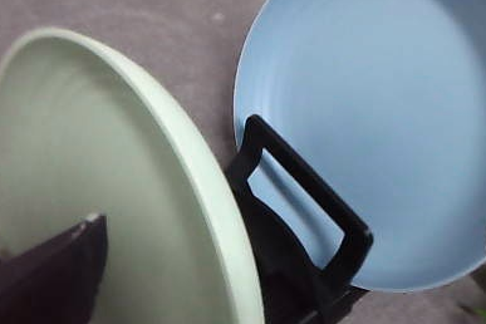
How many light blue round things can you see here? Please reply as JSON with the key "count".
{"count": 1}
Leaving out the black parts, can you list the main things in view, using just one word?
Plates
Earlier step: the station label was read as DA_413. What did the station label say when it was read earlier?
DA_413
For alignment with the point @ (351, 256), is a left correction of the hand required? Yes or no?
No.
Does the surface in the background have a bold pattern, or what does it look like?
No bold pattern, plain greyish
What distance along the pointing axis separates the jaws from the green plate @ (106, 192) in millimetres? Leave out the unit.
103
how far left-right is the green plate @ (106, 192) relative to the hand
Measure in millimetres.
left 84
